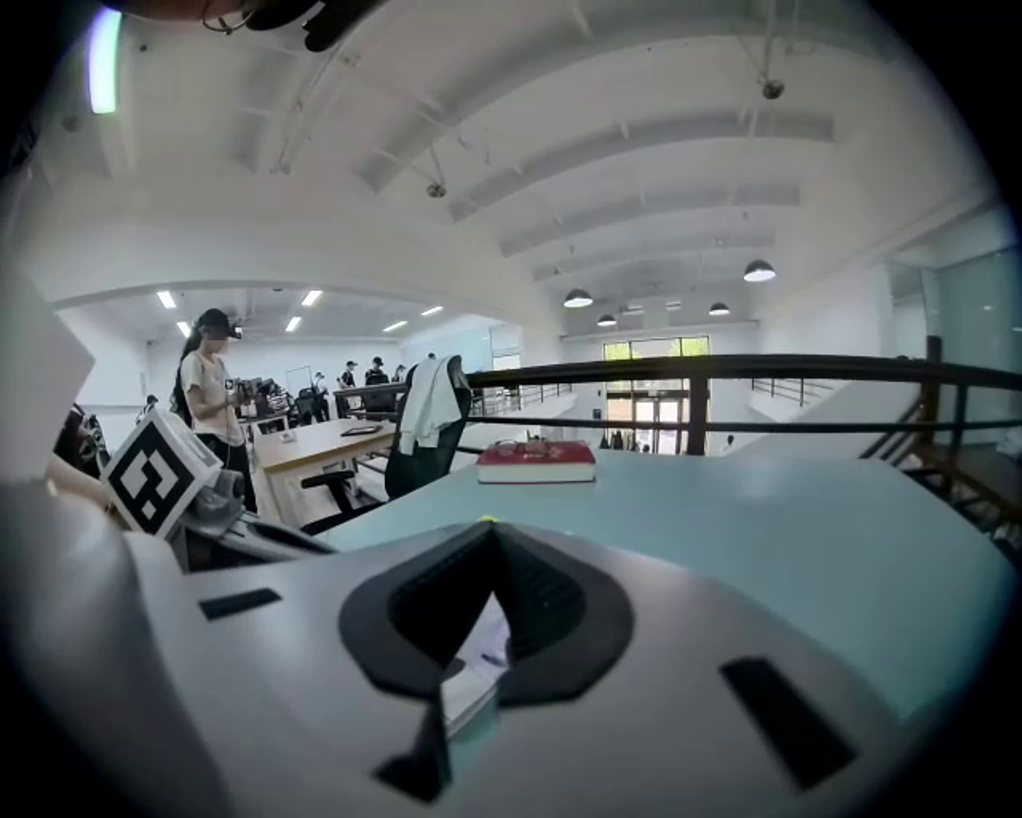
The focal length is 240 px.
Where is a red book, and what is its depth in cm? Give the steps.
Pixel: (566, 460)
Opposite edges: (477, 464), (594, 461)
Size in pixels = √((594 - 477)² + (464 - 461)²) = 117 px
Actual size ≈ 26.7 cm
Depth = focal length · actual size / size in pixels = 240 · 26.7 / 117 = 54.8 cm
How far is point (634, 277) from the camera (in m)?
5.030
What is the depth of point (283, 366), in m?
4.096
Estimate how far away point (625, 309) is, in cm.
564.4
